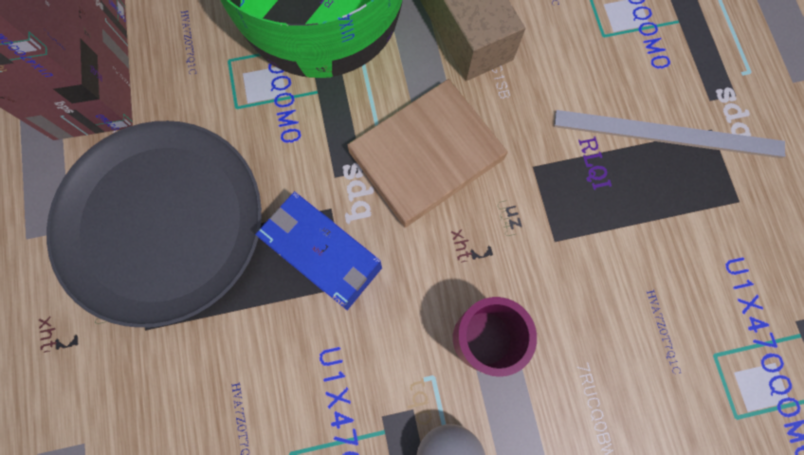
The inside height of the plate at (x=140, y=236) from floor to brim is 0.8 centimetres.
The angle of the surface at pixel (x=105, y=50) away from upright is 0 degrees.
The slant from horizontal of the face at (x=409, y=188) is 0 degrees.
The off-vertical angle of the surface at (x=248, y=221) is 64 degrees.
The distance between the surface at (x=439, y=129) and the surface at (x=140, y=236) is 21.1 centimetres.
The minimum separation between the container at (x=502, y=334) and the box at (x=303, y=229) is 5.8 centimetres.
